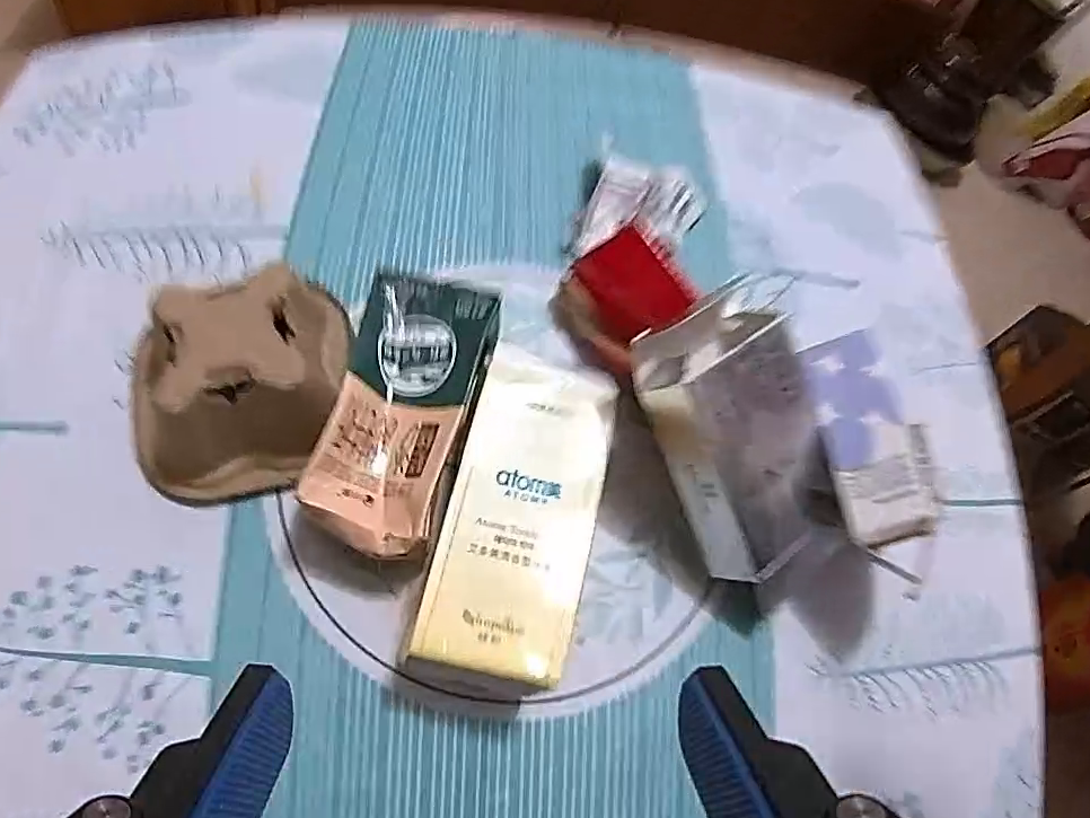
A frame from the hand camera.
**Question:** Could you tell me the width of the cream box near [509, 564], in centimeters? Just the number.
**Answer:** 5.0

